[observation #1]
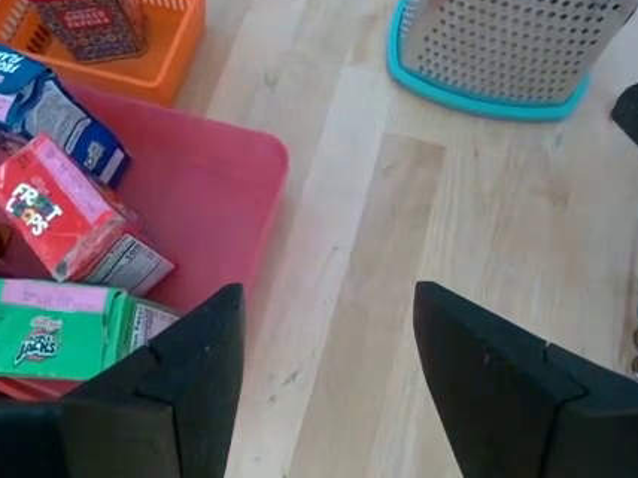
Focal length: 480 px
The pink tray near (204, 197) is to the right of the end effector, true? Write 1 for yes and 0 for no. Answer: 0
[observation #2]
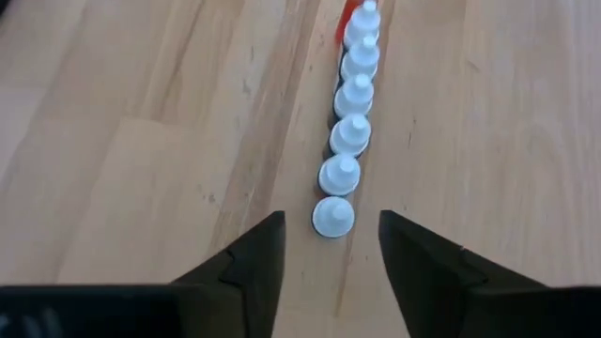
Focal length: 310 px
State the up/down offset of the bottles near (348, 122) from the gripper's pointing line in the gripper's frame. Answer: up by 1.1 inches
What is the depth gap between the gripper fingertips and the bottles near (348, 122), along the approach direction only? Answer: around 1.3 inches
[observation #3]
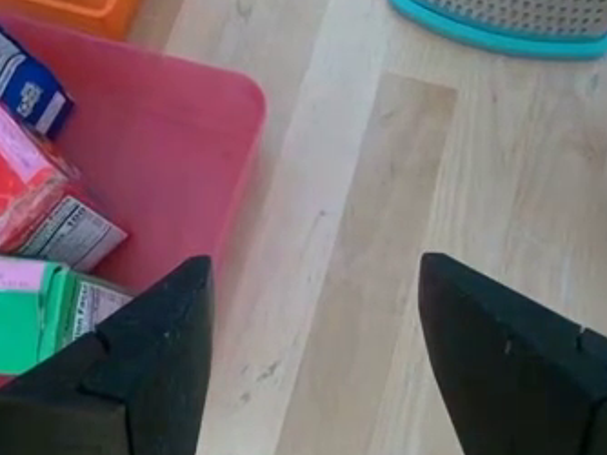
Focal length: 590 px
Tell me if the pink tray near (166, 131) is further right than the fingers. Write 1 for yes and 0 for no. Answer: 0
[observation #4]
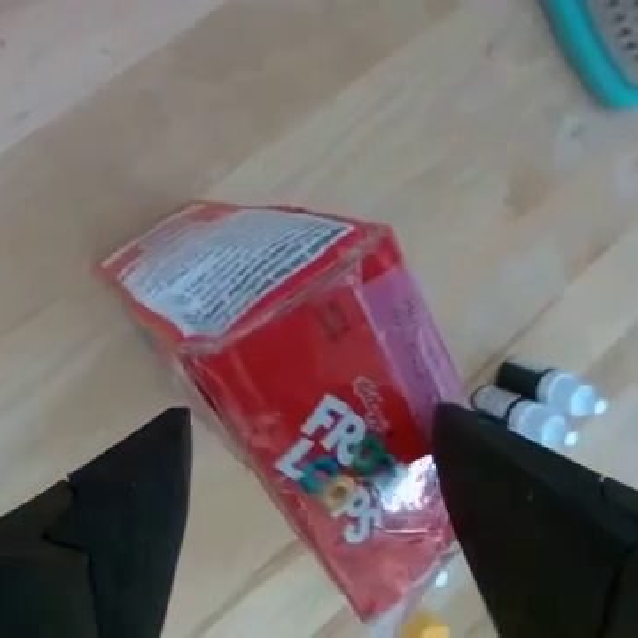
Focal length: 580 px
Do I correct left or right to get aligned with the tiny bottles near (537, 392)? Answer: right
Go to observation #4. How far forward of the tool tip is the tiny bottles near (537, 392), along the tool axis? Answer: around 5.0 inches
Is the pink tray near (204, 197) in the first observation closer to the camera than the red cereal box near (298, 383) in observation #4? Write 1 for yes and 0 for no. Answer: 0
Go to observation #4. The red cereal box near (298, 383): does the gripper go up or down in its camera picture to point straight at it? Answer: up
